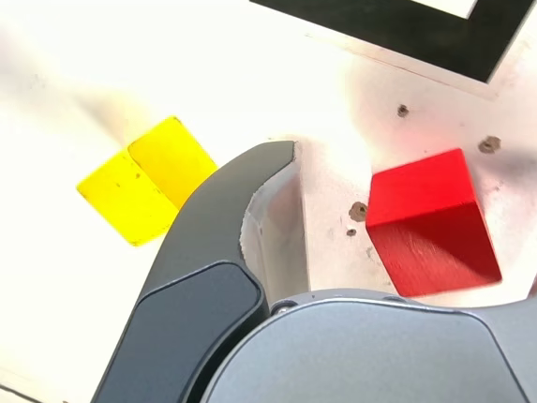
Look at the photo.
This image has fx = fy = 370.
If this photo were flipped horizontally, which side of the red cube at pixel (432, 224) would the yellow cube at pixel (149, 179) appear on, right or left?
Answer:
right
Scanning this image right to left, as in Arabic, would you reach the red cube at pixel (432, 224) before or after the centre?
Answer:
before
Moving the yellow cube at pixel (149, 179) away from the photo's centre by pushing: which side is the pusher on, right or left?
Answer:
right
